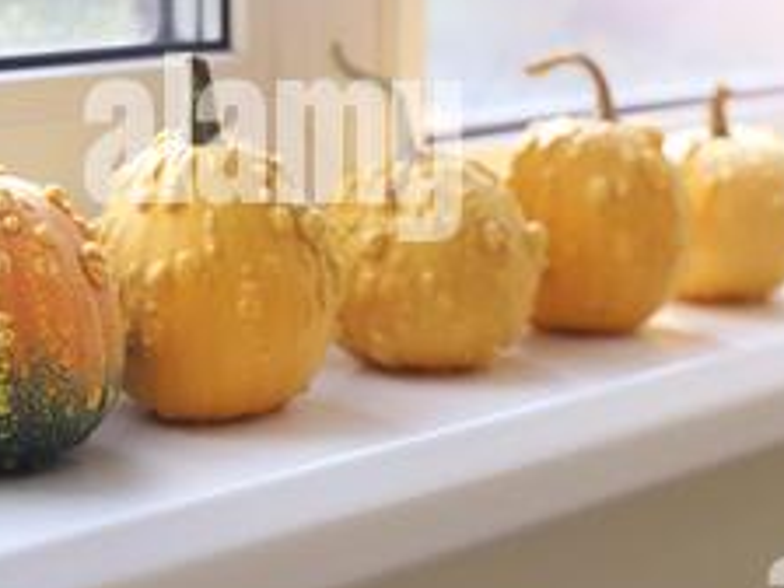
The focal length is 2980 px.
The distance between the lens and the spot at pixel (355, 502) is 36 in.
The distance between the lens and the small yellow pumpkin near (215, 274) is 38 in.
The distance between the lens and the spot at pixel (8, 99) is 41 in.
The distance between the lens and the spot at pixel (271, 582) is 35 in.
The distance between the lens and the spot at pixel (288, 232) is 39 in.
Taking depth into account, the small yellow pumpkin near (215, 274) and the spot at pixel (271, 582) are 5 in apart.
